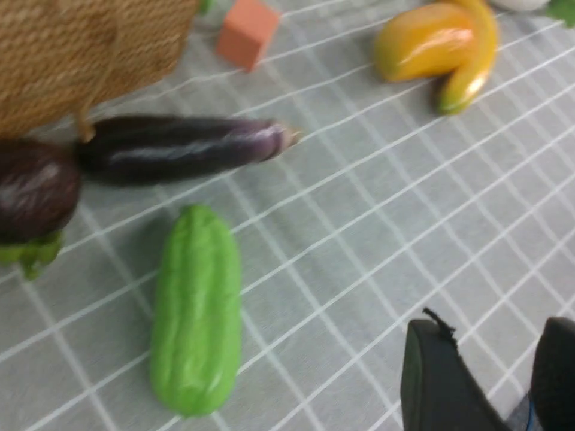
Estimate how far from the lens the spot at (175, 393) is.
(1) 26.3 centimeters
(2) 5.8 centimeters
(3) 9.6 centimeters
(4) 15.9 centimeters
1
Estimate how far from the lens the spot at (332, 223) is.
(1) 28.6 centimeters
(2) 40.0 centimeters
2
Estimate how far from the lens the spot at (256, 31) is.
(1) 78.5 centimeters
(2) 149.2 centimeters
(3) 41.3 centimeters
3
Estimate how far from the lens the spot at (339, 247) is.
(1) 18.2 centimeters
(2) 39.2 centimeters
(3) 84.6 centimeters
2
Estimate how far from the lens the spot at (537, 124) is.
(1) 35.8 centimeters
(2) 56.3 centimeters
2
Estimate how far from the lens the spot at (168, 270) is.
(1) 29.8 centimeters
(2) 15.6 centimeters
1
